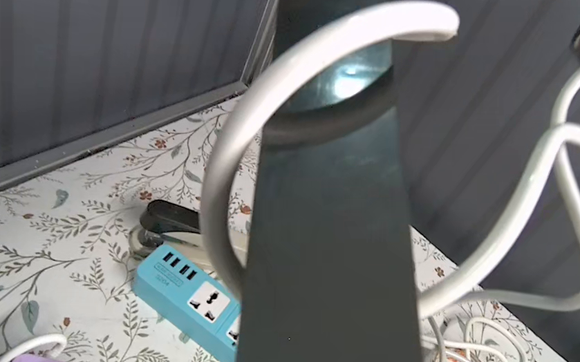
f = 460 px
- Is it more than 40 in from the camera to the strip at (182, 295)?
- No
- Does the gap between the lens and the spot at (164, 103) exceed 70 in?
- No
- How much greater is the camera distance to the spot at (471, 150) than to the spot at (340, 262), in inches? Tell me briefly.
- By about 23.2 in.
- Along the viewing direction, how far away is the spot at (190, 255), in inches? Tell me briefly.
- Depth: 20.6 in.
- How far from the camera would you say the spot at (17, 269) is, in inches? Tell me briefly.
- About 18.5 in from the camera.
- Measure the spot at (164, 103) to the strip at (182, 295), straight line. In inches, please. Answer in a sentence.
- They're about 13.3 in apart.
